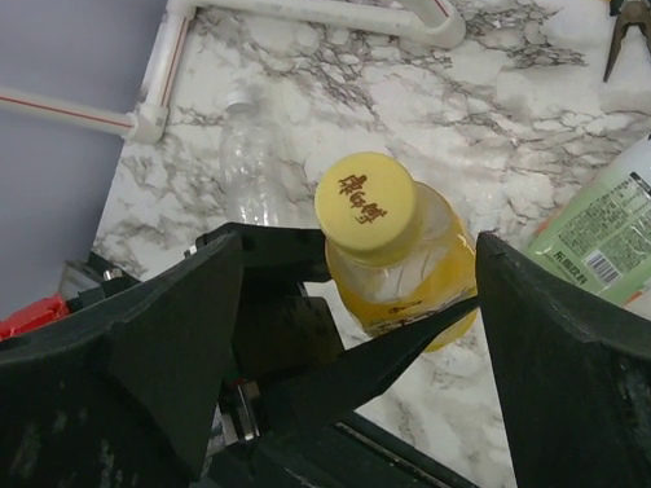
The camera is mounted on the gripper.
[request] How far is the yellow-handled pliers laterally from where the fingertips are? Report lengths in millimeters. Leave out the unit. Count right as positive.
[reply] 219
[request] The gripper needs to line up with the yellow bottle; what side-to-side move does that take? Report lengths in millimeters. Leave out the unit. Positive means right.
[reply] 13
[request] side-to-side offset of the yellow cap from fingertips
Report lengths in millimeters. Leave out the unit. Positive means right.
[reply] 3
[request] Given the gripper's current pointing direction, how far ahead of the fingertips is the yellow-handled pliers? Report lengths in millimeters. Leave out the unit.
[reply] 291
